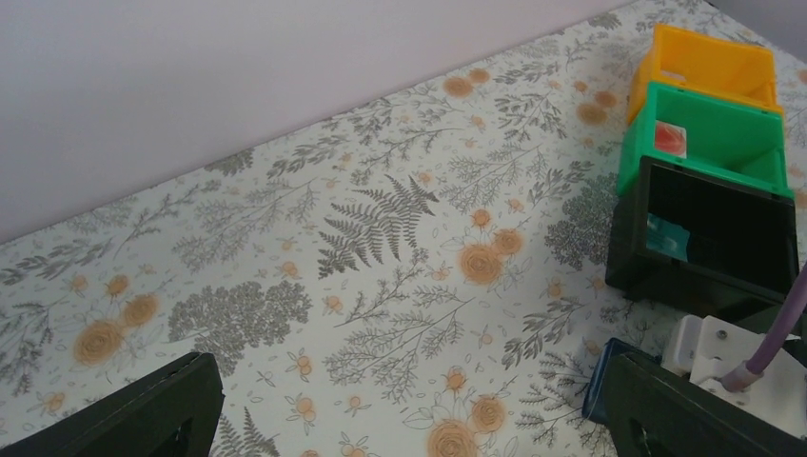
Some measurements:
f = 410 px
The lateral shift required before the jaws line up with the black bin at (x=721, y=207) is 312 mm to the right.
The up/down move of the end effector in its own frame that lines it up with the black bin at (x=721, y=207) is 83 mm down.
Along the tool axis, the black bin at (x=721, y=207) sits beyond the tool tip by 312 mm.
